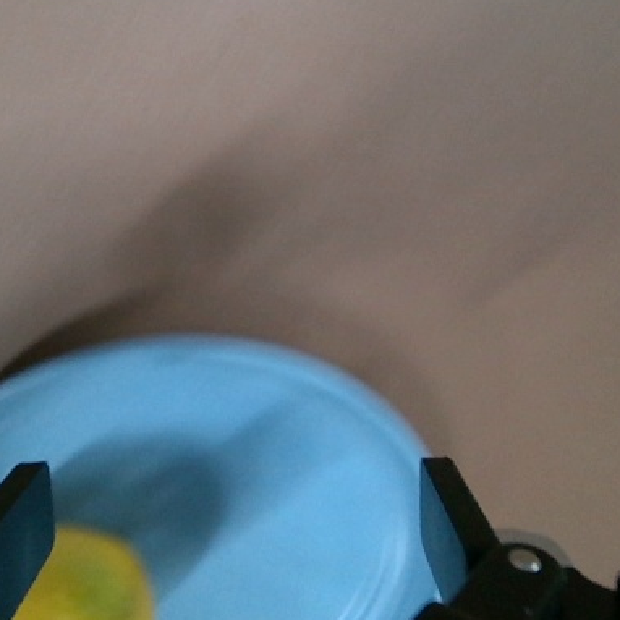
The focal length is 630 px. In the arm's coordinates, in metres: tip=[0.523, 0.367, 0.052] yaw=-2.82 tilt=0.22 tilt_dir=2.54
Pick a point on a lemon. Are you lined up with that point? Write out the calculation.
Lemon: pixel (93, 581)
Going straight down, the gripper lands at: (225, 379)
Gap right in the picture ≈ -0.048 m
Gap up in the picture ≈ -0.066 m
Picture right, in the arm's axes = (cos(yaw), sin(yaw)) = (cos(-2.82), sin(-2.82)) = (-0.949, -0.316)
Picture up, in the arm's axes = (-sin(yaw), cos(yaw)) = (0.316, -0.949)
Move = gap right × picture right + gap up × picture up = -0.048 × (-0.949, -0.316) + (-0.066) × (0.316, -0.949) = (0.025, 0.078) m
Target = tip + move = (0.523, 0.367) + (0.025, 0.078) = (0.548, 0.445) m
Length of the move = √(0.025² + 0.078²) = 0.082 m
Lined up (within 0.02 m)? 0.082 ≥ 0.02, so no
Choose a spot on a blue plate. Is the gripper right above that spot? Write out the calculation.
Blue plate: pixel (254, 473)
Going straight down, the gripper lands at: (225, 379)
Gap right in the picture ≈ 0.009 m
Gap up in the picture ≈ -0.038 m
Picture right, in the arm's axes = (cos(yaw), sin(yaw)) = (cos(-2.82), sin(-2.82)) = (-0.949, -0.316)
Picture up, in the arm's axes = (-sin(yaw), cos(yaw)) = (0.316, -0.949)
Move = gap right × picture right + gap up × picture up = 0.009 × (-0.949, -0.316) + (-0.038) × (0.316, -0.949) = (-0.021, 0.033) m
Target = tip + move = (0.523, 0.367) + (-0.021, 0.033) = (0.502, 0.400) m
Length of the move = √((-0.021)² + 0.033²) = 0.039 m
Lined up (within 0.02 m)? 0.039 ≥ 0.02, so no
